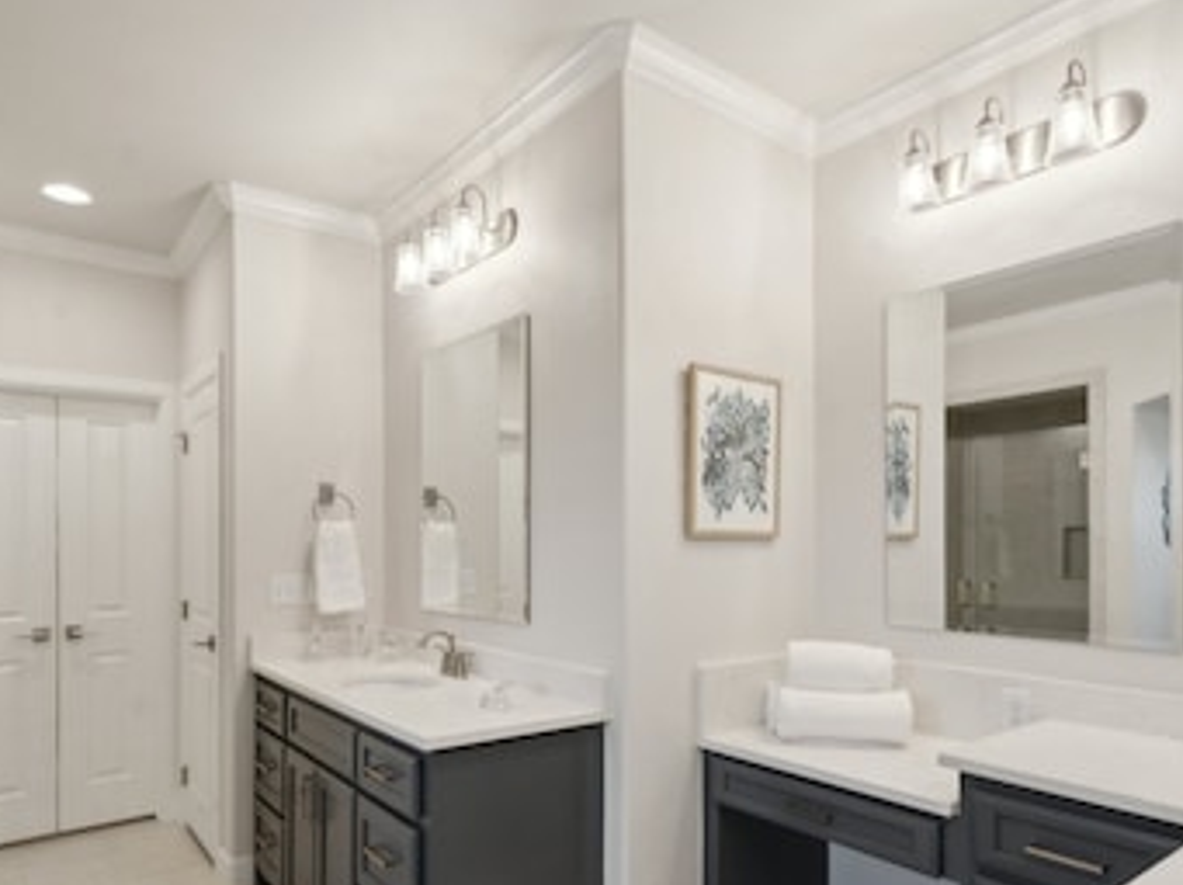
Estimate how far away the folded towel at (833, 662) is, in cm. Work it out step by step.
Edge pixels: (784, 663), (896, 670)
True size: about 31.5 cm
Apparent size = sqrt((896 - 784)^2 + (670 - 663)^2) = 112 px
Focal length: about 830 px
Distance from the camera = focal length * true size / apparent size = 830 * 31.5 / 112 = 233.4 cm
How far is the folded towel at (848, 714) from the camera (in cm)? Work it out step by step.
Edge pixels: (764, 712), (914, 717)
True size: about 40.2 cm
Apparent size = sqrt((914 - 764)^2 + (717 - 712)^2) = 150 px
Distance from the camera = focal length * true size / apparent size = 830 * 40.2 / 150 = 222.4 cm
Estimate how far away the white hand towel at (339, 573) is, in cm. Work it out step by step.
Edge pixels: (336, 518), (341, 616)
True size: about 38.4 cm
Apparent size = sqrt((341 - 336)^2 + (616 - 518)^2) = 98 px
Distance from the camera = focal length * true size / apparent size = 830 * 38.4 / 98 = 325.2 cm
